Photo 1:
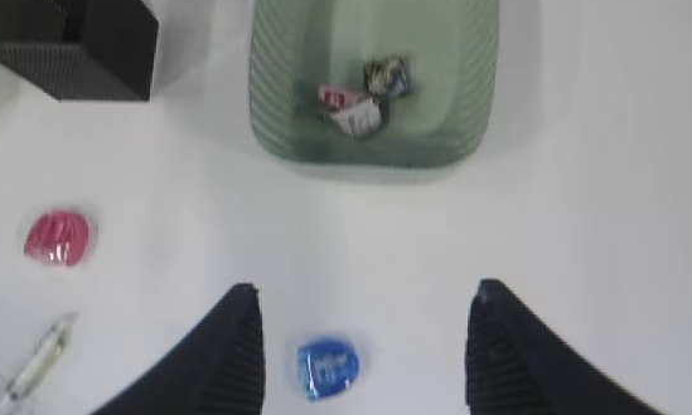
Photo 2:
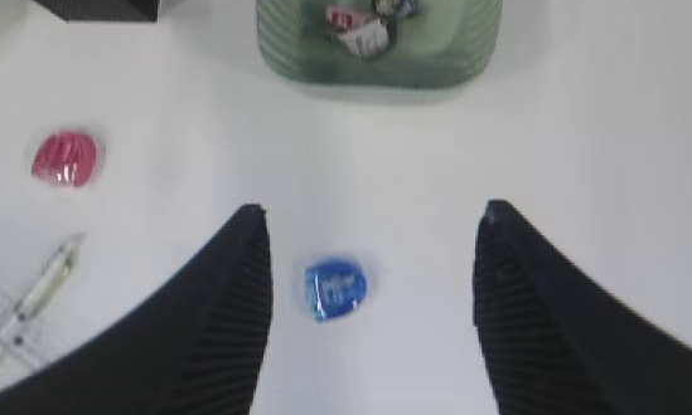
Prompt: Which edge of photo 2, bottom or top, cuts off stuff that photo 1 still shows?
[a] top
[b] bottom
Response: a

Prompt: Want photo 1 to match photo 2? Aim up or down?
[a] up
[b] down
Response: b

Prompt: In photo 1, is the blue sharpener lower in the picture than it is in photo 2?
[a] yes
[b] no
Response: a

